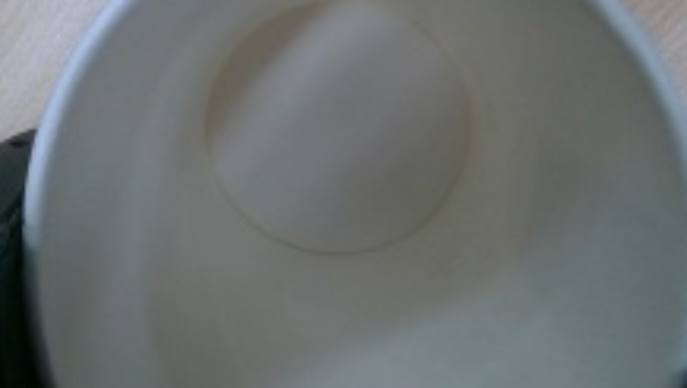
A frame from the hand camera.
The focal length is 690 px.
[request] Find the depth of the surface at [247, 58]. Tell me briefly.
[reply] 5.4 in.
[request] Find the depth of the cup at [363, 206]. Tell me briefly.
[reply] 6.0 in.
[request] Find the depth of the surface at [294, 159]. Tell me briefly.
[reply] 5.8 in.
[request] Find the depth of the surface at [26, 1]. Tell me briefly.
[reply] 5.6 in.
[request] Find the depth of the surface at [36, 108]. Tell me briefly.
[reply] 5.9 in.
